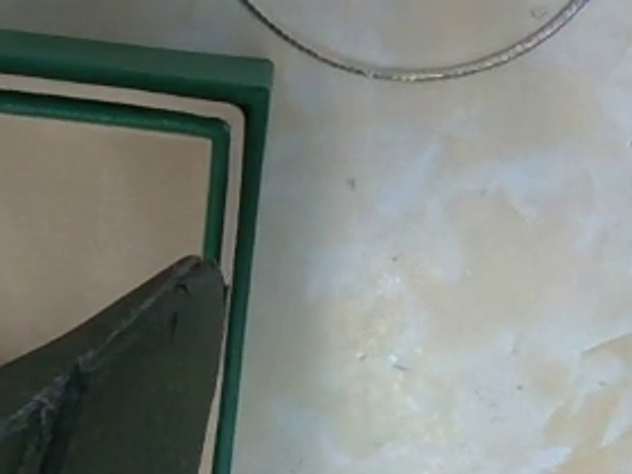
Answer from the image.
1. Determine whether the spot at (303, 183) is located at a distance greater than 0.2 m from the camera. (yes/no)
yes
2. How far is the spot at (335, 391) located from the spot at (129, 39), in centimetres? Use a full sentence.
The actual distance between the spot at (335, 391) and the spot at (129, 39) is close to 10 cm.
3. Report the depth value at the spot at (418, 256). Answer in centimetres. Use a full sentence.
The distance from the camera to the spot at (418, 256) is 25 cm.
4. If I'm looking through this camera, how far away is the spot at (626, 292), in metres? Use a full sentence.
Relative to the camera, the spot at (626, 292) sits at a depth of 0.26 m.
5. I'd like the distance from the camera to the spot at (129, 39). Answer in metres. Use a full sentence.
Relative to the camera, the spot at (129, 39) sits at a depth of 0.24 m.
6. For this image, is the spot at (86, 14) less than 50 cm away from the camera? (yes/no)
yes
